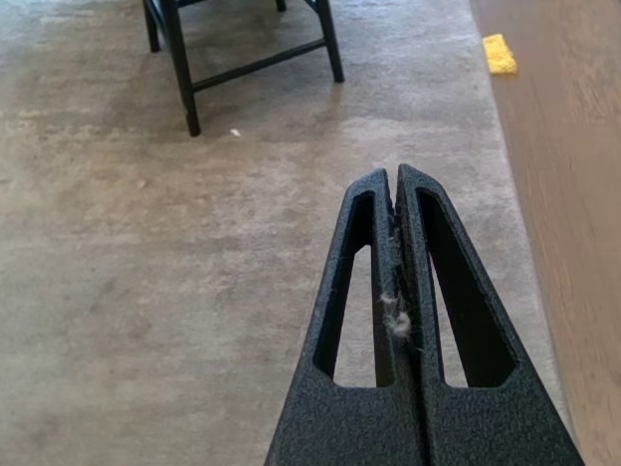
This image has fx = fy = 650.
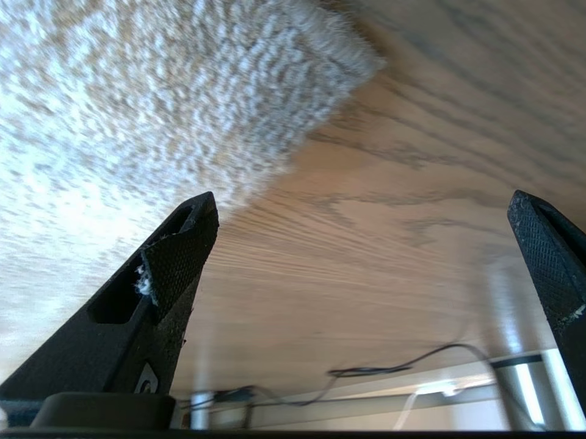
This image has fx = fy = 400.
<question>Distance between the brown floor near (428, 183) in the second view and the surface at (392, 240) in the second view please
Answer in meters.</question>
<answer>0.07 metres</answer>
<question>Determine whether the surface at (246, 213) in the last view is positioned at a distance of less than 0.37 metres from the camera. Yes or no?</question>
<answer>yes</answer>
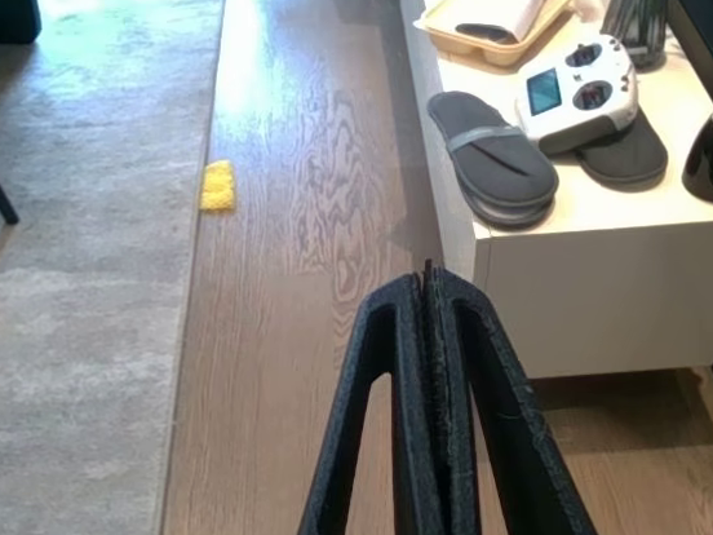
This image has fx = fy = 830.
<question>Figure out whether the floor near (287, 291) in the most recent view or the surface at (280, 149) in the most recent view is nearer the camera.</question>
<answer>the floor near (287, 291) in the most recent view</answer>
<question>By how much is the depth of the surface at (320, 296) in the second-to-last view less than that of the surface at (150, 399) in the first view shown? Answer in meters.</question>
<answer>0.79 metres</answer>
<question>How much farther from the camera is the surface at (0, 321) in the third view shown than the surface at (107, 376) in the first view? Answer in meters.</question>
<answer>0.29 metres</answer>
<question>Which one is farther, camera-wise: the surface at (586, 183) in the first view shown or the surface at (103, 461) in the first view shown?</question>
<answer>the surface at (586, 183) in the first view shown</answer>
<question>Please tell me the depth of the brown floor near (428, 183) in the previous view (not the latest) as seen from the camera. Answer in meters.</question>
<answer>0.22 metres</answer>
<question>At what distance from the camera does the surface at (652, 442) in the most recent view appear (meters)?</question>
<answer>1.29 metres</answer>
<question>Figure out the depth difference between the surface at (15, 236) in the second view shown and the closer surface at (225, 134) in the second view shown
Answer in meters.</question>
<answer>0.05 metres</answer>
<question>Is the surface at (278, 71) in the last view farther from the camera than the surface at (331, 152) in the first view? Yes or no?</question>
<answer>yes</answer>
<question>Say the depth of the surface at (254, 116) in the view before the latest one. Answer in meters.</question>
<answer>0.15 metres</answer>
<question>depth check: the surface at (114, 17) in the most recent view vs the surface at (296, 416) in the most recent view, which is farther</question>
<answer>the surface at (114, 17) in the most recent view</answer>
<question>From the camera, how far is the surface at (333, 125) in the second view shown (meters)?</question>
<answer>0.17 metres</answer>
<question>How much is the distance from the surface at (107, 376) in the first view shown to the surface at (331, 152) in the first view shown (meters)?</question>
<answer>0.69 metres</answer>
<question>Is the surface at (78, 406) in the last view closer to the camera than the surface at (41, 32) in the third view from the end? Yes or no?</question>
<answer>yes</answer>
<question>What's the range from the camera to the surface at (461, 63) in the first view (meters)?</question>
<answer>1.67 metres</answer>
